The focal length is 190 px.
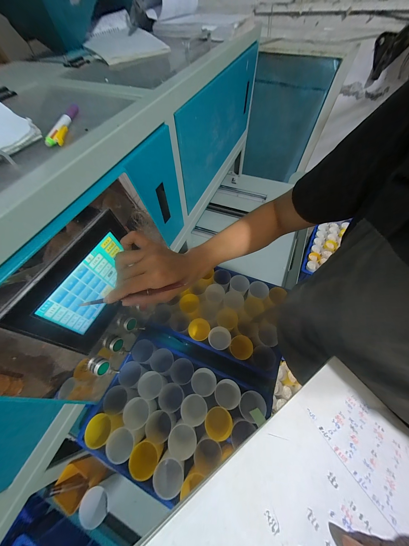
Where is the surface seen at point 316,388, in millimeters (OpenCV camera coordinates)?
(127, 131, 214)

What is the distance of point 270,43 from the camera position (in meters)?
0.945

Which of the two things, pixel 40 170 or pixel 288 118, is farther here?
pixel 288 118

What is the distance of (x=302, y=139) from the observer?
1200 millimetres

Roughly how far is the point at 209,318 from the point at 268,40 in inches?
54.20

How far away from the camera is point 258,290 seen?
600 mm

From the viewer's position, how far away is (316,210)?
0.275 m

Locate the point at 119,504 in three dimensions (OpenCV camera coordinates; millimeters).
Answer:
(-218, 594, 484)

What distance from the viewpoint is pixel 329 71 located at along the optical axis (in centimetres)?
93.2

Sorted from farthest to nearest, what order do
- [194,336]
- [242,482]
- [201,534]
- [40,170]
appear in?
[194,336] → [40,170] → [242,482] → [201,534]

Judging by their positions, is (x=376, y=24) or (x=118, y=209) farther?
(x=376, y=24)

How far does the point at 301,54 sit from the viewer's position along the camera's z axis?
927mm

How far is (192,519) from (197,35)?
997 mm

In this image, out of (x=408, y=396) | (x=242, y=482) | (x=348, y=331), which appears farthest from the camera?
(x=348, y=331)

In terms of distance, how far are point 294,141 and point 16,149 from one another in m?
1.426

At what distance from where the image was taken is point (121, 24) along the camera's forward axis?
0.587 m

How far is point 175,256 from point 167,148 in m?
0.292

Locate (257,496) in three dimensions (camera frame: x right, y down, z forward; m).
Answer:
(0.039, 0.164, 0.138)

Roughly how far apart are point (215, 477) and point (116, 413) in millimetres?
446

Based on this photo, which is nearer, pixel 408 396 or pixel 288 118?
pixel 408 396

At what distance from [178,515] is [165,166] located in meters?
0.539

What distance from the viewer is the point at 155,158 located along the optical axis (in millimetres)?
416

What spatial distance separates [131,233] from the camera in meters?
0.264
